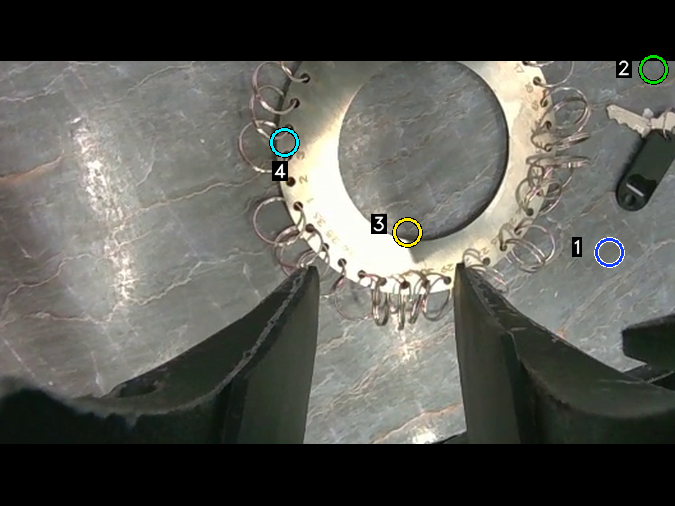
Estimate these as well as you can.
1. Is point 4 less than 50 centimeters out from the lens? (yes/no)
Yes
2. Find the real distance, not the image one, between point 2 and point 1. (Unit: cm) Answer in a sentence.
The distance is about 10.2 centimeters.
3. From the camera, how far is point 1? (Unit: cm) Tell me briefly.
About 29.7 centimeters from the camera.
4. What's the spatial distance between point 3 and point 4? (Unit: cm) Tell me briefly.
Estimated: 7.3 centimeters.
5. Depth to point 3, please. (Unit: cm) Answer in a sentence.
The camera is 26.7 centimeters from point 3.
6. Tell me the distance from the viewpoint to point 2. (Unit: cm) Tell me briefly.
About 27.4 centimeters.
